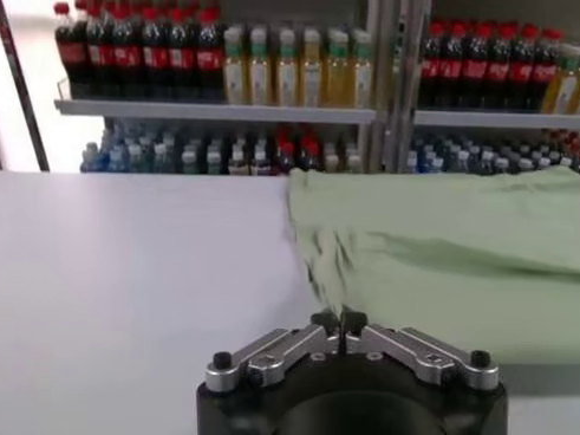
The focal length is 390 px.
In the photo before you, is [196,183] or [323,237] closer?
[323,237]

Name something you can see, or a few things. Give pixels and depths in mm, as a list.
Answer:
- shirt (503, 260): 290 mm

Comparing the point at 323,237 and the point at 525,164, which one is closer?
the point at 323,237

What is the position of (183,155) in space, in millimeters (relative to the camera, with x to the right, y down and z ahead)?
(-312, -183, 1177)

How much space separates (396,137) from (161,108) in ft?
2.116

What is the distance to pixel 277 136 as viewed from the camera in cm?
122.4

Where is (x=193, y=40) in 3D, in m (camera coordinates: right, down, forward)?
(-0.253, -0.464, 1.047)

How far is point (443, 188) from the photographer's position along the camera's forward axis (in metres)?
0.431

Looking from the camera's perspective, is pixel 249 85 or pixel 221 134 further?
pixel 221 134

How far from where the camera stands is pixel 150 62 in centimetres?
105.6

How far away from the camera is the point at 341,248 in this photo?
1.034 feet

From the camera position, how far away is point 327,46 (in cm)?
109.9

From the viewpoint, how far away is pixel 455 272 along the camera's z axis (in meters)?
0.288

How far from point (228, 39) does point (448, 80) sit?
624 millimetres

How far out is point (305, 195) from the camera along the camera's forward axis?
405 mm

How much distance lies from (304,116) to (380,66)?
249mm

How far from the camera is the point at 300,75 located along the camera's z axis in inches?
42.85

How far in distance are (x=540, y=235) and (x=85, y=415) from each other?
365 millimetres
